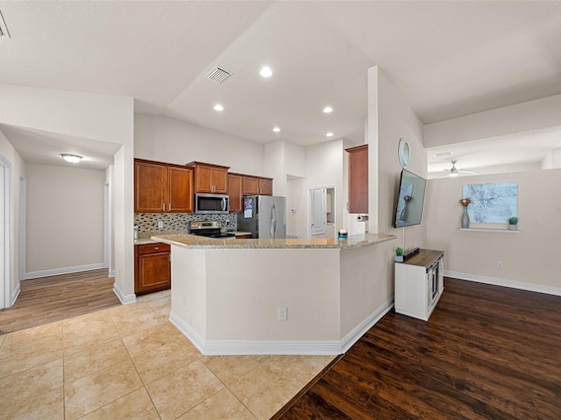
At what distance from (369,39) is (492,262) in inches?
177

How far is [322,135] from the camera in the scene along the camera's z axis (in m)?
5.74

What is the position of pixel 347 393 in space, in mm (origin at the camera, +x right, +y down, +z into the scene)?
(496, 1381, 1793)

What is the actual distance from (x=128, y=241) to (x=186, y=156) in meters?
2.15

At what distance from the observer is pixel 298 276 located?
227 cm

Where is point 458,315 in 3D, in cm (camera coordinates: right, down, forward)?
(229, 137, 312)

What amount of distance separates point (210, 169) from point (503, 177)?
5.51 m

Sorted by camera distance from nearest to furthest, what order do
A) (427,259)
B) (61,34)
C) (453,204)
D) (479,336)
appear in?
(61,34)
(479,336)
(427,259)
(453,204)

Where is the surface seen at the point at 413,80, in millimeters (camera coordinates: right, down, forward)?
(1848, -1815, 3363)

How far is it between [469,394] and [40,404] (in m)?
3.13

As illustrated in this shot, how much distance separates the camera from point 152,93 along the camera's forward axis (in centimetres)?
356

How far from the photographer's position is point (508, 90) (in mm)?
3564

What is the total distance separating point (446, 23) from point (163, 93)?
363cm

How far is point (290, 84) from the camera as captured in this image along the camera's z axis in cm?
340

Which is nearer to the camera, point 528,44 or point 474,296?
point 528,44

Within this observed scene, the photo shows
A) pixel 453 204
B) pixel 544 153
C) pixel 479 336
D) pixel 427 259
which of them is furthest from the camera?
pixel 544 153

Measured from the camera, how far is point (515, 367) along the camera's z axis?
212 cm

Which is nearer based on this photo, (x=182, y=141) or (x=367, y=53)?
(x=367, y=53)

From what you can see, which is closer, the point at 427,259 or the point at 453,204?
the point at 427,259

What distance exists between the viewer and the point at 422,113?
444 centimetres

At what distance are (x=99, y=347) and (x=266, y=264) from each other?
6.35 ft

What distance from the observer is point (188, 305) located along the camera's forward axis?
260 cm

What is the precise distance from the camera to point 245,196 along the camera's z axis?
5693mm
